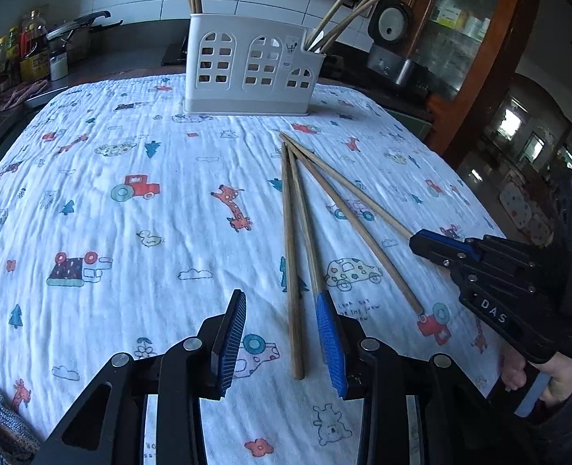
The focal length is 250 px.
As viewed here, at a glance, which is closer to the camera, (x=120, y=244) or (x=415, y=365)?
(x=415, y=365)

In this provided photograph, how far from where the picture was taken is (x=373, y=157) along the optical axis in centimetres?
31.7

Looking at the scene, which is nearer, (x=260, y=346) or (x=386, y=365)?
(x=386, y=365)

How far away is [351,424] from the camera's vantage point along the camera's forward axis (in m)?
0.109

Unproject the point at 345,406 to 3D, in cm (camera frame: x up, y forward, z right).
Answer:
(-10.2, 11.7, 3.6)

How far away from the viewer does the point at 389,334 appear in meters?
0.153

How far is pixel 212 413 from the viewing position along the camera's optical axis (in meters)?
0.099

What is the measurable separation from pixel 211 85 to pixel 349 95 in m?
0.402

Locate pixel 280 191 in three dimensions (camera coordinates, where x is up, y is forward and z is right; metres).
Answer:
(0.037, 0.222, -0.005)

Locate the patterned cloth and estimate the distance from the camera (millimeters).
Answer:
(119, 236), 151 millimeters

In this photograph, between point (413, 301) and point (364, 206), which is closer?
point (413, 301)

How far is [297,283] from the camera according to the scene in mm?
163

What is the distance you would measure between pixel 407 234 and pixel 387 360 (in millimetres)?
180

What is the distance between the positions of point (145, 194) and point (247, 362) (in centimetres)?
15.3

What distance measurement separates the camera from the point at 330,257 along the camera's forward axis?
186 millimetres

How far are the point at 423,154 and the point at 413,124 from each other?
25.02 inches

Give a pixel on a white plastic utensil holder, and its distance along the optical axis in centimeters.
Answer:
(255, 67), 26.8 centimeters

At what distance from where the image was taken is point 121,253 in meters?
0.143

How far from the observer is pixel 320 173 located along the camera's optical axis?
24.9 cm
